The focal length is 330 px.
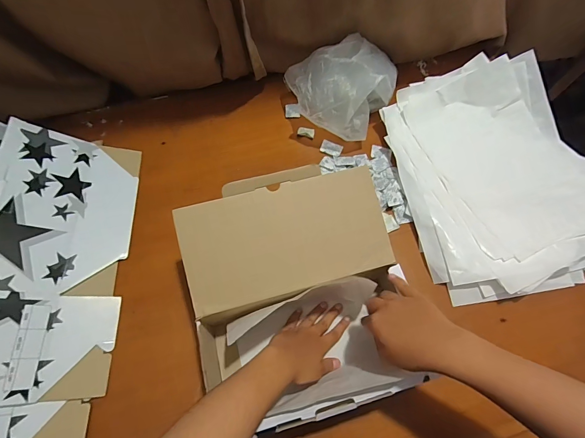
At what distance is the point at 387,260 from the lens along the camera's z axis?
45.4 centimetres

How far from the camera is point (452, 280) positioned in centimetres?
52.8

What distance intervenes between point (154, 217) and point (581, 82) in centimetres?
174.4

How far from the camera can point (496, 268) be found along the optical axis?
20.44 inches

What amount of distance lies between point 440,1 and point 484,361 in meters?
0.58

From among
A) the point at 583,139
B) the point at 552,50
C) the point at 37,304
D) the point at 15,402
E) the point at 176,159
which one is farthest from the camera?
the point at 583,139

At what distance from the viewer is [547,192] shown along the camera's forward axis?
54.8 cm

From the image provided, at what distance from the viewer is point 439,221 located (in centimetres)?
55.9

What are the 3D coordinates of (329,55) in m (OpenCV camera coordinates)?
(0.066, -0.290, 0.581)

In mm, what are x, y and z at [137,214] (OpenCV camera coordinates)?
(-276, -8, 583)

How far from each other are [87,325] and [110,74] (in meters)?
0.45

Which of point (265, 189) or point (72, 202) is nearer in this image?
point (265, 189)

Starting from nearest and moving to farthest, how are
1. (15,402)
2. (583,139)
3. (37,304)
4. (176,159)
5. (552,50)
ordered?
(15,402) → (37,304) → (176,159) → (552,50) → (583,139)

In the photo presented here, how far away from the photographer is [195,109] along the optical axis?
686mm

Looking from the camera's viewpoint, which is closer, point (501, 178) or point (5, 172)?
point (5, 172)

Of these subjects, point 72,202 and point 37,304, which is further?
point 72,202

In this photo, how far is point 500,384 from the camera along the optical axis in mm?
304

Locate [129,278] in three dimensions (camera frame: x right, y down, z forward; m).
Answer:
(-0.270, 0.099, 0.541)

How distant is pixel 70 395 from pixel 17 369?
0.250 ft

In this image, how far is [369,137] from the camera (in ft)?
2.16

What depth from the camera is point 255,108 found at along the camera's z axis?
0.69 meters

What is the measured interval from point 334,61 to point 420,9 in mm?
185

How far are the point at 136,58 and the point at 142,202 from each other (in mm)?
253
